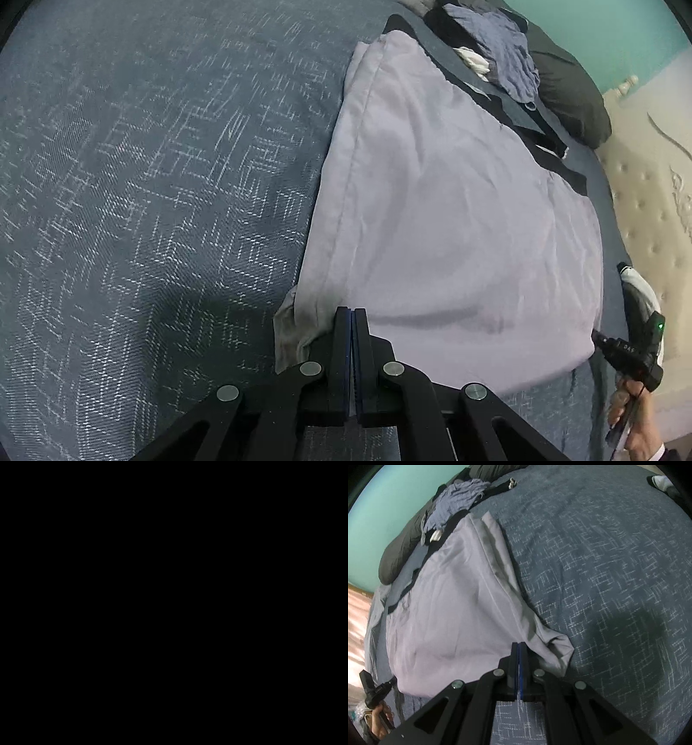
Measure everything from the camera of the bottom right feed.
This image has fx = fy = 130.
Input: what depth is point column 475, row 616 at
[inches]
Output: Depth: 5.3 in.
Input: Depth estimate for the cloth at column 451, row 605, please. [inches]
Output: Depth: 6.0 in.
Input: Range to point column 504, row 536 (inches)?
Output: 7.0 in.
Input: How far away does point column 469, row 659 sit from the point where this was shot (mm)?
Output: I'd say 130 mm.
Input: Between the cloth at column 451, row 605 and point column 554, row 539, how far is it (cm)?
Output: 14.9 cm
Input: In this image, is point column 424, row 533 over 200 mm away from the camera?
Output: yep
